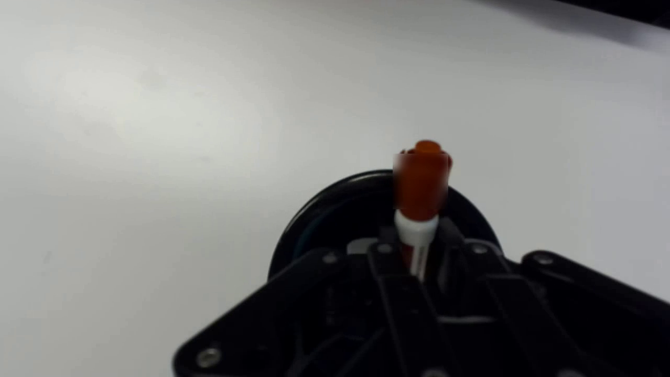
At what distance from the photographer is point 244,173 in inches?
10.14

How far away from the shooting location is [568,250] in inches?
10.34

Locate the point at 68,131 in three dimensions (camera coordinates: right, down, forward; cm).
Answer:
(-17.6, -3.7, 25.5)

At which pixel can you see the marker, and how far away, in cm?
(421, 202), 14.2 cm

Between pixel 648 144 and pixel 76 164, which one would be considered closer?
pixel 76 164

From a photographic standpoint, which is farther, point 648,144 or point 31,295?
point 648,144

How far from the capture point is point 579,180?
270 millimetres

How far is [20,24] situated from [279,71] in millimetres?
178

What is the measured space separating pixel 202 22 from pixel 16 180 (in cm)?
15.9

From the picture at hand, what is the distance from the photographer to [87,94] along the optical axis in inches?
10.21

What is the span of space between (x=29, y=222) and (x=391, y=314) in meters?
0.26

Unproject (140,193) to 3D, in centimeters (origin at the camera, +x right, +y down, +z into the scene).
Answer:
(-12.7, 0.3, 25.2)

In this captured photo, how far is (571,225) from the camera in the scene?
26.5cm

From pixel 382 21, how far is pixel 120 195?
0.711 ft

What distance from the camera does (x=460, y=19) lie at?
0.928 ft

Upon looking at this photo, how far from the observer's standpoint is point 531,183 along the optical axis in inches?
10.54

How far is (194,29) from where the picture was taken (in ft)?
0.89
